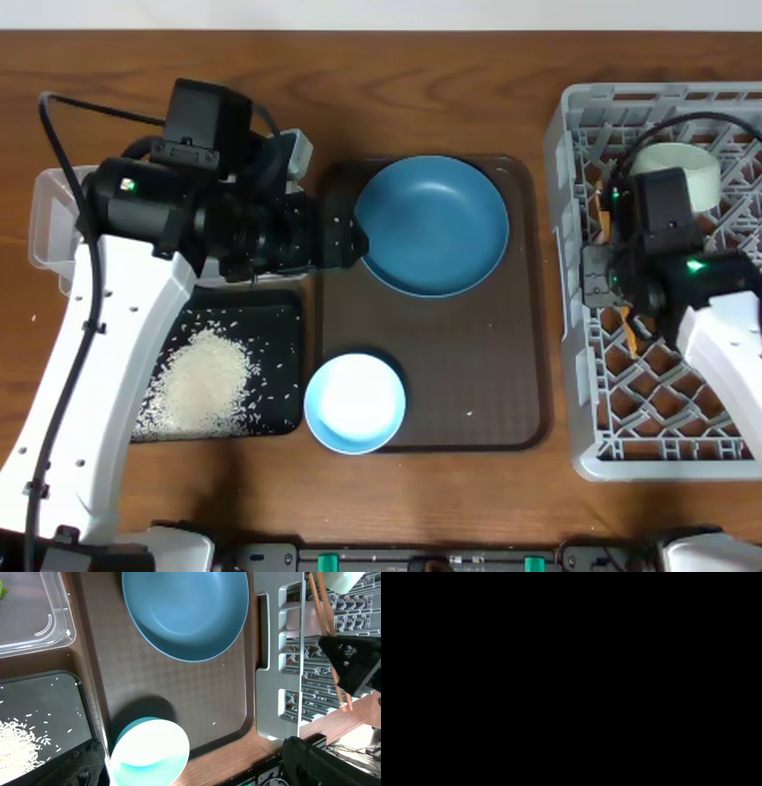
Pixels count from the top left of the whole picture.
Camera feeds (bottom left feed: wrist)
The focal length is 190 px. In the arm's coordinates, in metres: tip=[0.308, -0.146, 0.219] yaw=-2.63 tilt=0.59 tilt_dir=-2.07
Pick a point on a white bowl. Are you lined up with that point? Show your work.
White bowl: pixel (149, 752)
Going straight down, the gripper lands at: (117, 680)
Gap right in the picture ≈ 0.047 m
Gap up in the picture ≈ -0.132 m
Picture right, in the arm's axes = (cos(yaw), sin(yaw)) = (cos(-2.63), sin(-2.63)) = (-0.872, -0.490)
Picture up, in the arm's axes = (-sin(yaw), cos(yaw)) = (0.490, -0.872)
Move = gap right · picture right + gap up · picture up = 0.047 · (-0.872, -0.490) + (-0.132) · (0.490, -0.872) = (-0.106, 0.092) m
New position = tip + move = (0.308, -0.146) + (-0.106, 0.092) = (0.202, -0.054) m
Length of the move = √((-0.106)² + 0.092²) = 0.140 m
Lined up (within 0.02 m)? 0.140 ≥ 0.02, so no
